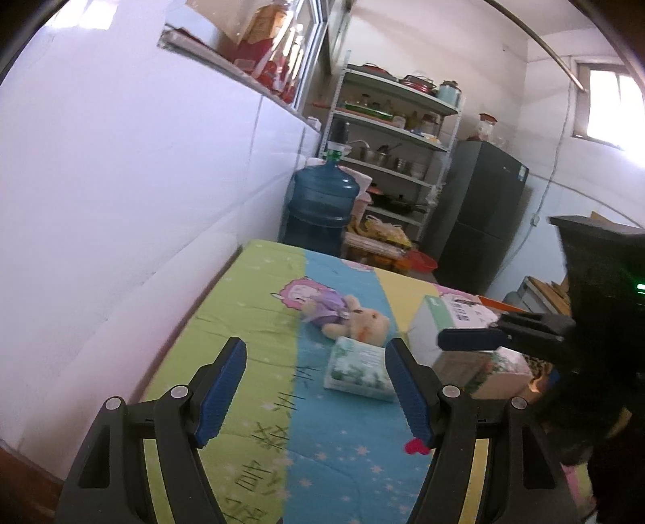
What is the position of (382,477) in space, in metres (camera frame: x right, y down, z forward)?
(0.051, 0.161, 0.145)

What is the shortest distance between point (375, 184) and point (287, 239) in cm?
135.0

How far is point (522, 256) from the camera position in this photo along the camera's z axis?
5.494 feet

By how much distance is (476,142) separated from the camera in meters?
1.501

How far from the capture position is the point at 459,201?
173.7 centimetres

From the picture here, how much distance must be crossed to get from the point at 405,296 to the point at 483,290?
2.274m

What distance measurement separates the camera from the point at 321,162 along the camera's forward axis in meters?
1.210

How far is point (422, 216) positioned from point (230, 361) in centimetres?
213.9

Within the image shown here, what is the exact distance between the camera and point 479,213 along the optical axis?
1.710 m

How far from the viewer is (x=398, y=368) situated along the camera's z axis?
0.097 m

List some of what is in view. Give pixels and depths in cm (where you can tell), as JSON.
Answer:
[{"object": "boxes", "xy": [456, 323]}, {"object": "bed", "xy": [250, 403], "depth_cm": 18.4}]

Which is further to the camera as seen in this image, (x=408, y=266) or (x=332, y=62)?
(x=332, y=62)

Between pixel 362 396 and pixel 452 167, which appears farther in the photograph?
pixel 452 167

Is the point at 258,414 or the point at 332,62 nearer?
the point at 258,414

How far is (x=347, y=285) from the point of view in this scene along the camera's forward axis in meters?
0.383

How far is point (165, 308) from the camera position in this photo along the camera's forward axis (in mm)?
216

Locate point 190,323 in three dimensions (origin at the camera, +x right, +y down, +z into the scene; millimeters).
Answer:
(-138, 52, 241)

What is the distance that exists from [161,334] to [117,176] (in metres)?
0.163
